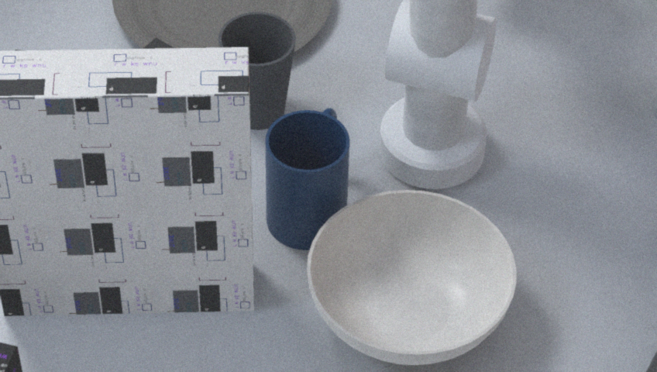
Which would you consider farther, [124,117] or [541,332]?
[541,332]

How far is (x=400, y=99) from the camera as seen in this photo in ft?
5.71

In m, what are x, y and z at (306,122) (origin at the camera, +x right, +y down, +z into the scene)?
(-0.020, -0.058, 1.627)

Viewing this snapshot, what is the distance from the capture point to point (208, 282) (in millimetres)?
1568

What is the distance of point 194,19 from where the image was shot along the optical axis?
6.062 ft

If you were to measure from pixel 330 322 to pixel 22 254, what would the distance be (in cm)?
27.3

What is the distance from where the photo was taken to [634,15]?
186.9 centimetres

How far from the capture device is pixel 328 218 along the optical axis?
162.5cm

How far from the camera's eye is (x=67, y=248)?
152.5 cm

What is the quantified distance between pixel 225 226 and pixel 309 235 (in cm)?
14.3

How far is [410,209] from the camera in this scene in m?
1.63

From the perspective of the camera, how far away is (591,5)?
187.8cm

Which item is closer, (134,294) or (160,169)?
(160,169)

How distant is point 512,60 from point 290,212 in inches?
13.48

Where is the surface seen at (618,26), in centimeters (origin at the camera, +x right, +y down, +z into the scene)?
(30.5, -16.7, 185.8)

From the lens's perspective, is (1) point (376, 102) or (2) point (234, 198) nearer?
(2) point (234, 198)

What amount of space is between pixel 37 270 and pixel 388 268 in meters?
0.32
